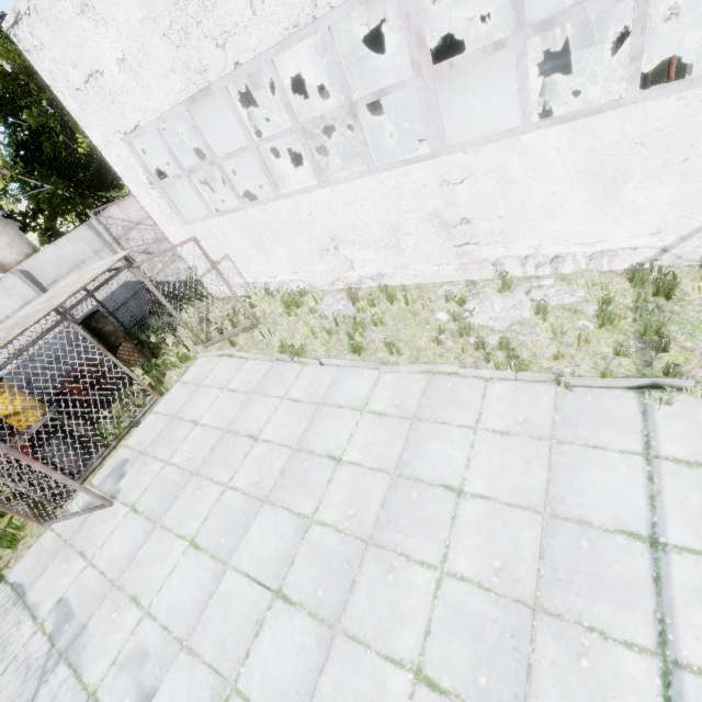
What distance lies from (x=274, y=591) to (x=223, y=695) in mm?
1115

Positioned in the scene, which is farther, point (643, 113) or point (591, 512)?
point (643, 113)

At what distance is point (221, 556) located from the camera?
5.43 m

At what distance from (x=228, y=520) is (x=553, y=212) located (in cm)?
771

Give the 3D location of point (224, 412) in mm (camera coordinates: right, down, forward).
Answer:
(-2862, 1400, 7930)

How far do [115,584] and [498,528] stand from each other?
6.13 m

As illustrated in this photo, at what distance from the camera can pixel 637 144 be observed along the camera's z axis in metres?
5.09

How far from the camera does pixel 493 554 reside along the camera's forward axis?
4.10m

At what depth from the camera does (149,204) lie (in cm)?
1064

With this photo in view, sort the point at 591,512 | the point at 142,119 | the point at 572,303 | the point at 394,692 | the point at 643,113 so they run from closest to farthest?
the point at 394,692 → the point at 591,512 → the point at 643,113 → the point at 572,303 → the point at 142,119

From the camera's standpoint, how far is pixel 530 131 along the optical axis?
5.52 m

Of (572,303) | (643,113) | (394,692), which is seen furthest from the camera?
(572,303)

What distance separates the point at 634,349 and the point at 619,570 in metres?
3.17

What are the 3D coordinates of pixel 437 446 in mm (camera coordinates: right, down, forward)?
(1310, 1460, 5340)

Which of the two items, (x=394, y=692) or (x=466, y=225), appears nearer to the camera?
(x=394, y=692)

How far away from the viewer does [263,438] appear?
6.89 meters

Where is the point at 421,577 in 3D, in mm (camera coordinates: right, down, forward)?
(850, 2720, 4215)

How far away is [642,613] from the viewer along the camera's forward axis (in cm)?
332

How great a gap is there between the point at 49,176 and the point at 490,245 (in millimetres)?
17444

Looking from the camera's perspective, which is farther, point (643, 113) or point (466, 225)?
point (466, 225)

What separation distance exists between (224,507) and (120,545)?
2.17m

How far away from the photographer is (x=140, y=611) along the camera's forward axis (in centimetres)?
529

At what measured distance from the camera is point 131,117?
8.52 m
